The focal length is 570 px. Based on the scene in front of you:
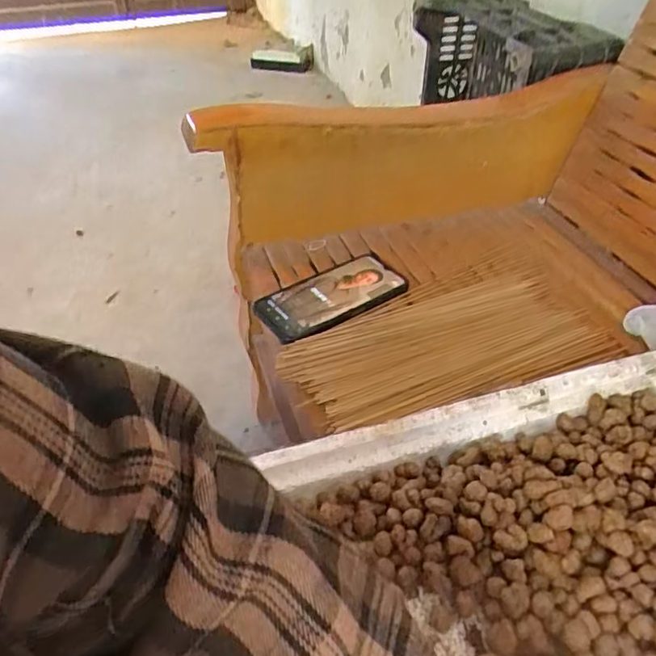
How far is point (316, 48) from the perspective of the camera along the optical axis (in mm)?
2548

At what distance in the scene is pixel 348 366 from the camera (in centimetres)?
56.3

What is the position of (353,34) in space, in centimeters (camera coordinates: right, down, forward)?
(8.6, -99.4, 194.3)

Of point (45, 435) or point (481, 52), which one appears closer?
point (45, 435)

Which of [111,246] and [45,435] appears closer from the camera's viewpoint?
[45,435]

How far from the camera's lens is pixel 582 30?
0.860m

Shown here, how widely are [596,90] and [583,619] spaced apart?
627 millimetres

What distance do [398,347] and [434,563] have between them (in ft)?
0.827

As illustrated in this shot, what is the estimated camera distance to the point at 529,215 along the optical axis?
791mm

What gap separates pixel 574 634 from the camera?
326mm

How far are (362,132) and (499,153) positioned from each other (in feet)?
0.675

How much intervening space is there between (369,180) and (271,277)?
0.172 meters

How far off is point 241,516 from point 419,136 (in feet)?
1.948

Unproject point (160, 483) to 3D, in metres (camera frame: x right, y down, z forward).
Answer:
(-0.060, 0.056, 0.206)

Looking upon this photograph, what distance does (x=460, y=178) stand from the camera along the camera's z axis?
0.760 m

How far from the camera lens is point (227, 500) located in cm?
22.4

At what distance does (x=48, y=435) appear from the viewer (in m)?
0.182

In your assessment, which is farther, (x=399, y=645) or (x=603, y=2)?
(x=603, y=2)

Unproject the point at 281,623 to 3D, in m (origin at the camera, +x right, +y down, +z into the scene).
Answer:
(-0.017, 0.107, 0.208)

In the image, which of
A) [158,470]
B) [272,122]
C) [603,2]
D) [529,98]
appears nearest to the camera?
[158,470]

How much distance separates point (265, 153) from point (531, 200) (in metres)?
0.388

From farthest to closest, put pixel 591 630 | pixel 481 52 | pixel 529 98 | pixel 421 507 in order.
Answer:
pixel 481 52 > pixel 529 98 > pixel 421 507 > pixel 591 630

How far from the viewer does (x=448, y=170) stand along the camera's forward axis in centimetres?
74.5
